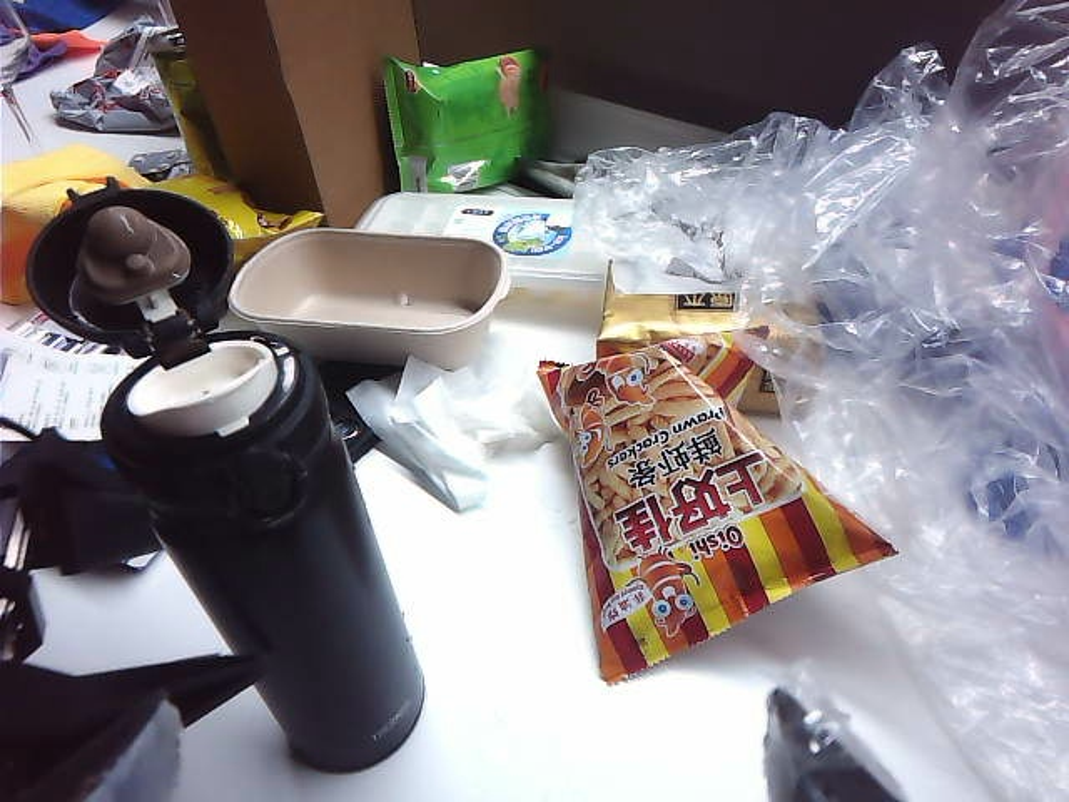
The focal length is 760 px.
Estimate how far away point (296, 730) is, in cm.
30.7
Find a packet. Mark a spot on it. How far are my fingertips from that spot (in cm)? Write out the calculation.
Where the fingertips would meet: at (473, 694), depth ≈ 9.6 cm
Packet: at (707, 527), depth ≈ 36.4 cm
Forward = object depth - fingertip depth = 36.4 - 9.6 = 26.8 cm
Right of the fingertips ≈ 8.7 cm
Down from the fingertips ≈ 2.4 cm
Distance = √(forward² + right² + down²) = √(26.8² + 8.7² + 2.4²) = 28.3 cm
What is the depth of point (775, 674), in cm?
36.3
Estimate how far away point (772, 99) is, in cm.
64.1
